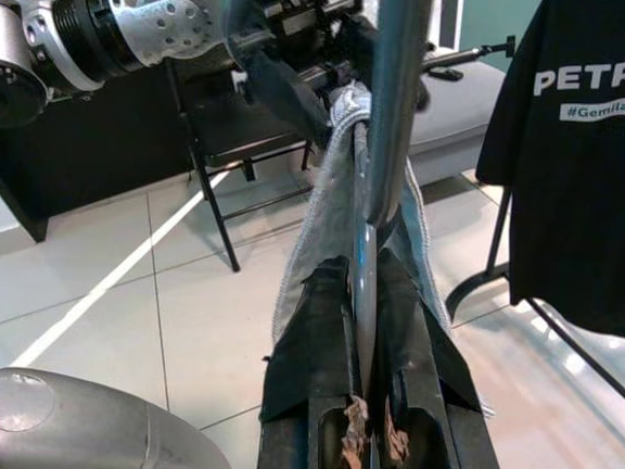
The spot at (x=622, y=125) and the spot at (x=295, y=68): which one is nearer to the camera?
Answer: The spot at (x=295, y=68).
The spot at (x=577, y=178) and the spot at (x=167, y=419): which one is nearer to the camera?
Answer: The spot at (x=167, y=419).
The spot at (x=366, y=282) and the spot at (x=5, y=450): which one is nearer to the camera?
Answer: The spot at (x=366, y=282).
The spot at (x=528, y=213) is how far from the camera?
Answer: 0.718 m.
